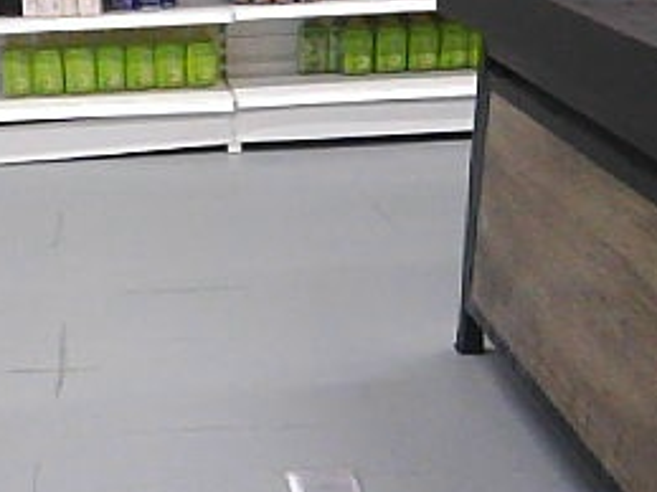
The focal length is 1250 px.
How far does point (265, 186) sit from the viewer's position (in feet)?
11.94

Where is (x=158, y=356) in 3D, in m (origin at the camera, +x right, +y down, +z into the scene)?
(-0.340, 0.221, 2.501)

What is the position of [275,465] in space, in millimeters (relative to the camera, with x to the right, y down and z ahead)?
(-88, 367, 2088)

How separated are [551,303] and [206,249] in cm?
124.6

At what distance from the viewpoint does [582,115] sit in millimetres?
1905

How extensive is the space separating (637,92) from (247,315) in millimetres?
1316

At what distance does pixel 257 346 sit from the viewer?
2.56 metres

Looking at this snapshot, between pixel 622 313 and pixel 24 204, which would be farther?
pixel 24 204

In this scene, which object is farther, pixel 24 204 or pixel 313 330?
pixel 24 204

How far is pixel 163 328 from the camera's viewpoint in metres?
2.64

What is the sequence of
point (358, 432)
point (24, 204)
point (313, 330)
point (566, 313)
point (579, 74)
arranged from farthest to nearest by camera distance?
point (24, 204) → point (313, 330) → point (358, 432) → point (566, 313) → point (579, 74)

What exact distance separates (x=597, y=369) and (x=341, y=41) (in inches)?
97.93

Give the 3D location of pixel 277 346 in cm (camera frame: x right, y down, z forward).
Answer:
(-10.3, 20.4, 256.3)

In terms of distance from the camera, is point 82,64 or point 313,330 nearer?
point 313,330

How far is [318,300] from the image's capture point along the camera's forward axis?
9.197 ft

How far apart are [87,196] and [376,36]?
3.849 feet

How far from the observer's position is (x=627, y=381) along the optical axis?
5.805ft

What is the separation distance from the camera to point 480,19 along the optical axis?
211.7cm

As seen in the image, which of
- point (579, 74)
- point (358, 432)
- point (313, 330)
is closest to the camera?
point (579, 74)

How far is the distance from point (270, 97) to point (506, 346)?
1.91 m

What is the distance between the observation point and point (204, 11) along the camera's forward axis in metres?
3.92

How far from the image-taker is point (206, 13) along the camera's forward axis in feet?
12.84

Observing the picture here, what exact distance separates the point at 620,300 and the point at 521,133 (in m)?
0.46
